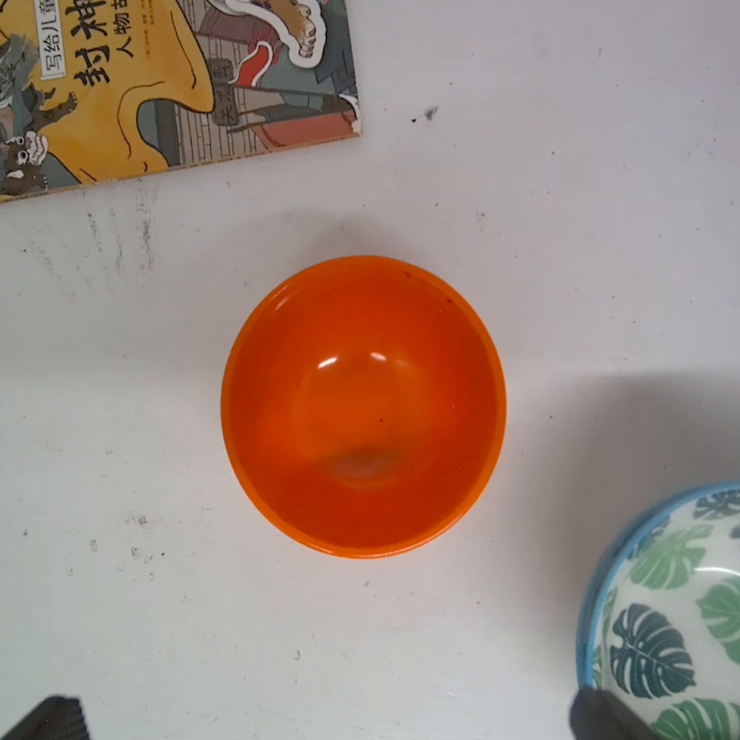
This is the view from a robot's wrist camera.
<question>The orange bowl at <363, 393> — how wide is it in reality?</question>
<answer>The orange bowl at <363, 393> measures 11.0 cm across.</answer>
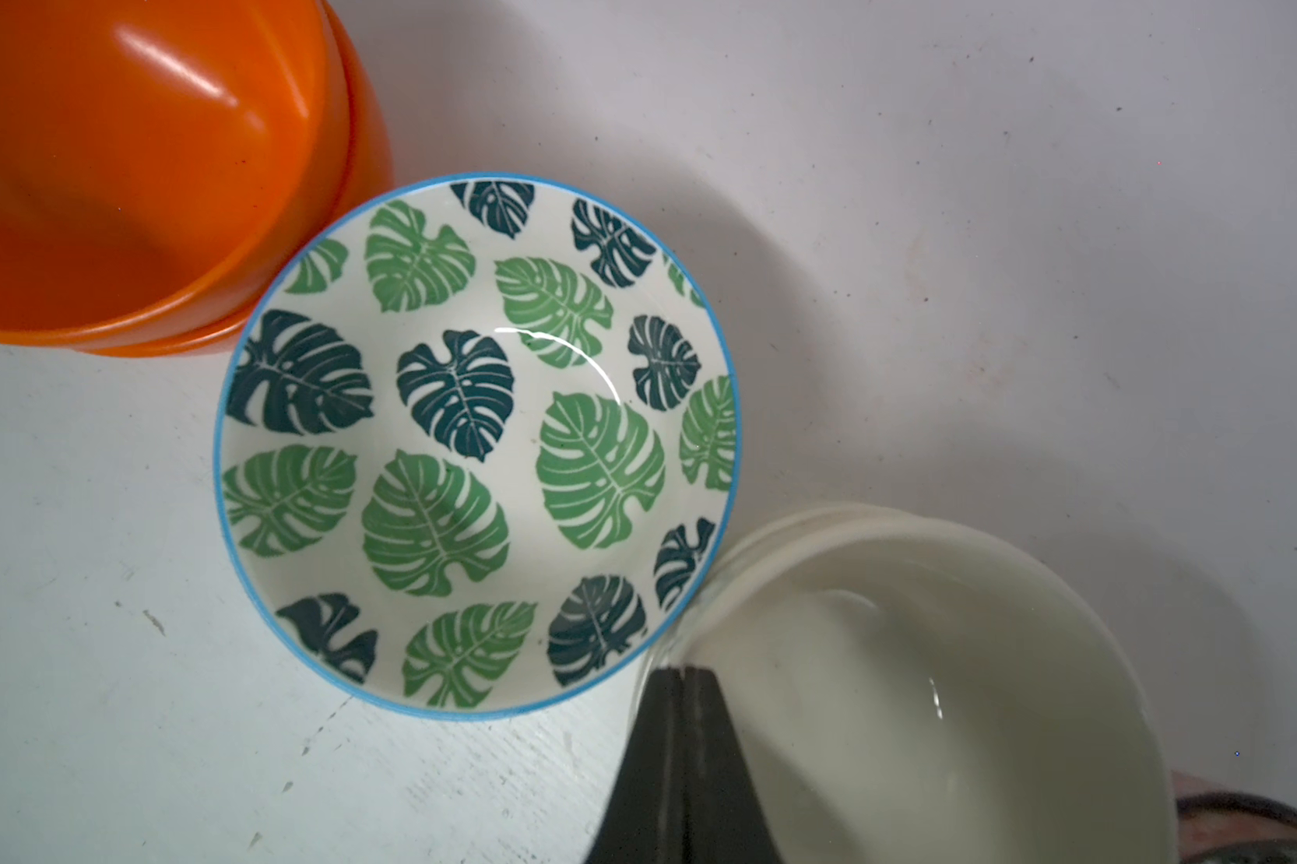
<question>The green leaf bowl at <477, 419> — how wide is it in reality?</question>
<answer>The green leaf bowl at <477, 419> measures 12.4 cm across.</answer>
